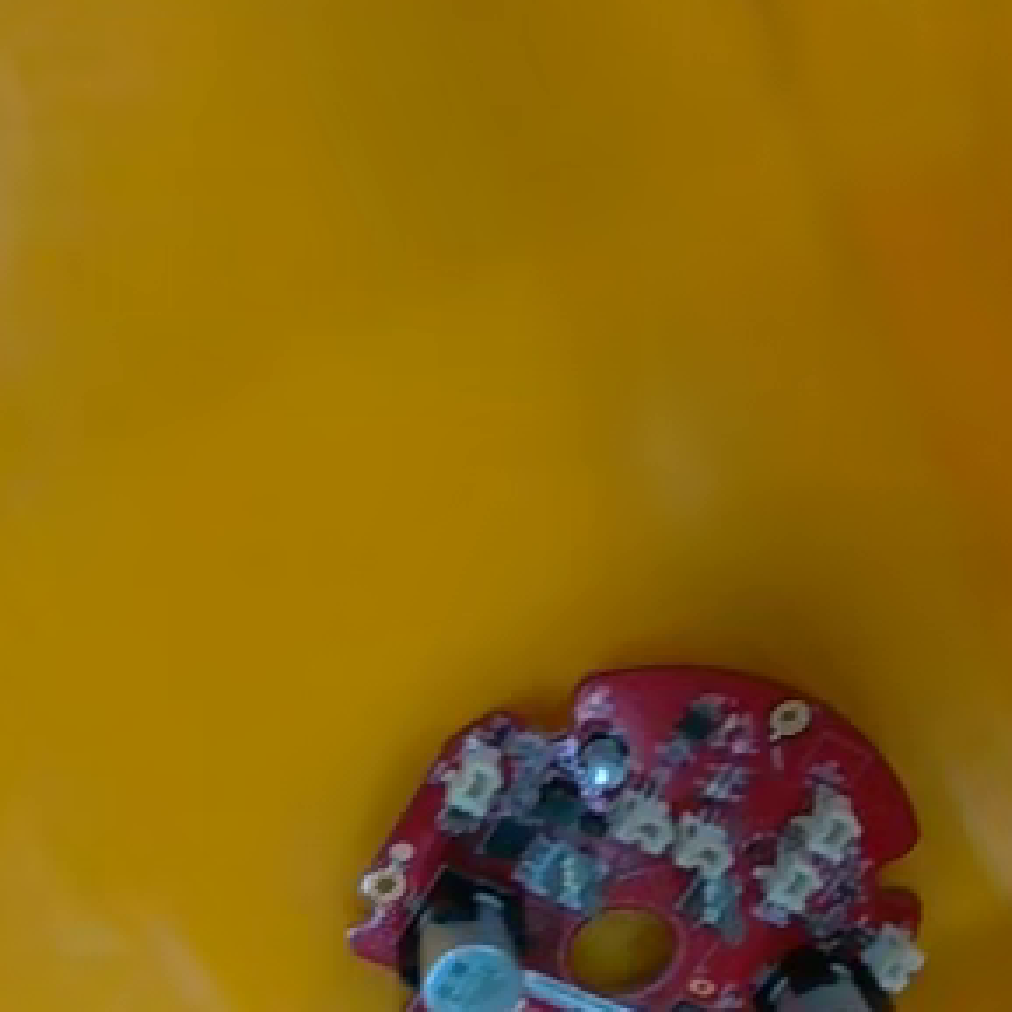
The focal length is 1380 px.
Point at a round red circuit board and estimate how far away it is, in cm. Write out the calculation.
Pixel: (747, 824)
Endpoints: (370, 914), (879, 869)
Size in pixels = sqrt((879 - 370)^2 + (914 - 869)^2) = 511 px
Real size: about 8.4 cm
Distance from the camera = focal length * real size / size in pixels = 1380 * 8.4 / 511 = 22.7 cm
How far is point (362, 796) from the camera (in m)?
0.226
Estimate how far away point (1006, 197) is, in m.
0.167
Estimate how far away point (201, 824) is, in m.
0.224
